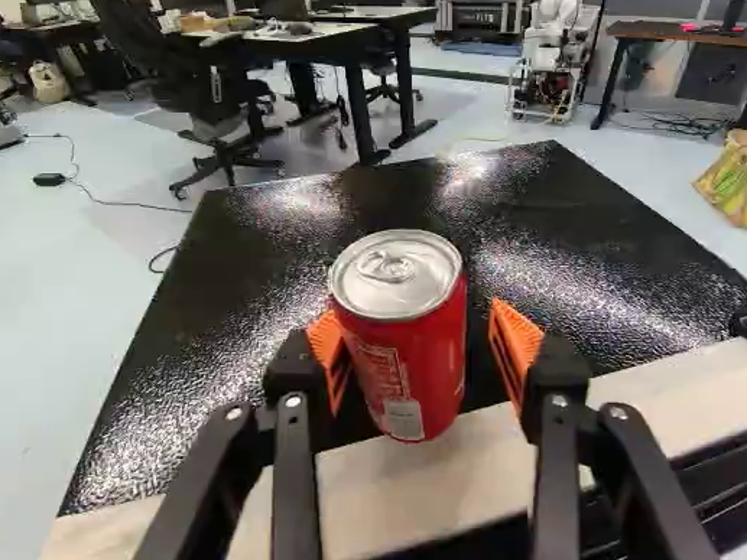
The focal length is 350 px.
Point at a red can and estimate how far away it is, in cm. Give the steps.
Pixel: (419, 377)
Opposite edges: (340, 336), (465, 336)
Span in the image = 465 - 340 = 125 px
Real span ≈ 5.3 cm
Distance from the camera = focal length × real span / span in the image = 350 × 5.3 / 125 = 14.8 cm
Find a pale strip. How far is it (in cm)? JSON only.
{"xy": [688, 406], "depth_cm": 19.6}
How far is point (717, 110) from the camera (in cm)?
253.8
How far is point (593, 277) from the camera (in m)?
0.282
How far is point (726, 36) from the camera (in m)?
1.999
